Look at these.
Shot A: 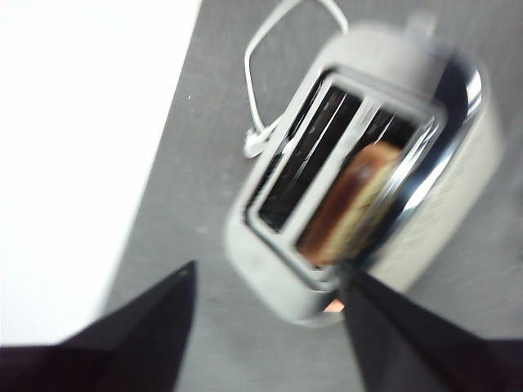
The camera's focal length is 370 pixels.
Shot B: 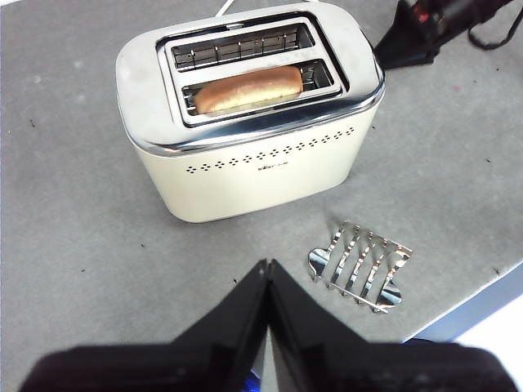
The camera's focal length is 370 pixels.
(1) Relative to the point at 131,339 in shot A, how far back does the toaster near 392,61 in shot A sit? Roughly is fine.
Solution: 215 mm
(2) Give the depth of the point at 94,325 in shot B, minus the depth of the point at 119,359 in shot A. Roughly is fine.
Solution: 345 mm
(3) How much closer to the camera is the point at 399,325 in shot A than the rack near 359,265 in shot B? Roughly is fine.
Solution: 369 mm
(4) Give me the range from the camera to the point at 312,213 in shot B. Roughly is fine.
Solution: 485 mm
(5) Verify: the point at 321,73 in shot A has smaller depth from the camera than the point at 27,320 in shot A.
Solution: Yes
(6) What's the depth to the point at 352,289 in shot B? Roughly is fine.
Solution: 445 mm
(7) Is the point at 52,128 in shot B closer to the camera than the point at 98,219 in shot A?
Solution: Yes
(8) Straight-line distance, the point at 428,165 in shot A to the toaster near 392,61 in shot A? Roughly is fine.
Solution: 90 mm
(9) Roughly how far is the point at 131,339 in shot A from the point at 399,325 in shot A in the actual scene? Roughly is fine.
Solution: 60 mm
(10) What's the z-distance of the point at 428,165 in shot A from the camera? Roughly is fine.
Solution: 271 mm
